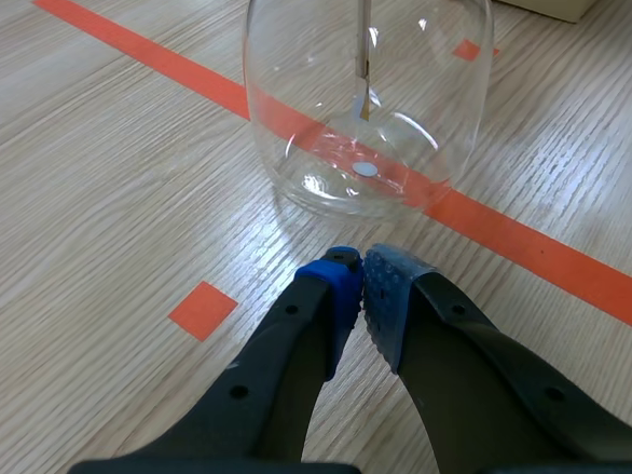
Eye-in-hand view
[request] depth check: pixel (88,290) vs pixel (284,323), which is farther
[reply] pixel (88,290)
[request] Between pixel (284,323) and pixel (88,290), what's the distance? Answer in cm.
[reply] 12.8
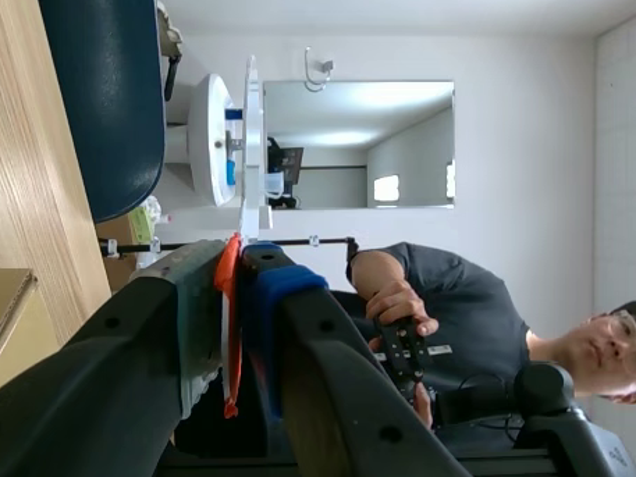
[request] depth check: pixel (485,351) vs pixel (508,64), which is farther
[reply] pixel (508,64)
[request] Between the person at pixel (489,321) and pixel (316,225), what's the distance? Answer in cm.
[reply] 167.5
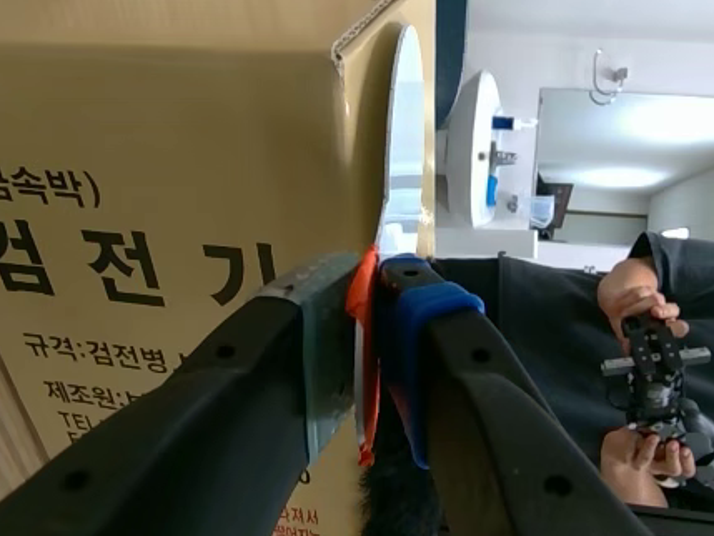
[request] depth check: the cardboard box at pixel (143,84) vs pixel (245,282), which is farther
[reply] pixel (245,282)
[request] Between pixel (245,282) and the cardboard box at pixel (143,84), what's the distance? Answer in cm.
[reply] 4.5
